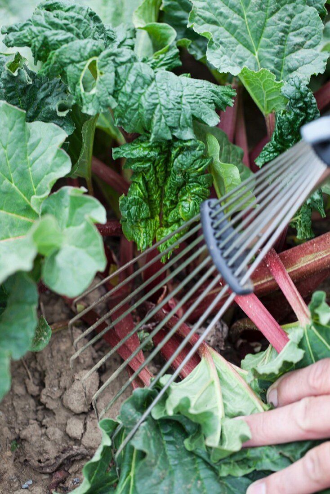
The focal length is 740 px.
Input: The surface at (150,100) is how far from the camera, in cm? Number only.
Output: 78.6
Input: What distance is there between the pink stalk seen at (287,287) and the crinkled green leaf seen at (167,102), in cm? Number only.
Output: 25.2
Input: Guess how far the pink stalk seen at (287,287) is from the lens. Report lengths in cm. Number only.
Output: 84.9
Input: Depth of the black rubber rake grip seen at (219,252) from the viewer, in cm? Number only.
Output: 69.0
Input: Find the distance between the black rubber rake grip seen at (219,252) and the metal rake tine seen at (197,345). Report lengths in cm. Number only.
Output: 9.8
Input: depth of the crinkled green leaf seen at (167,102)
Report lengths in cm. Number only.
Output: 78.9
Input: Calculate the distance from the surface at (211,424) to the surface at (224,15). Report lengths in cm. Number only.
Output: 48.3
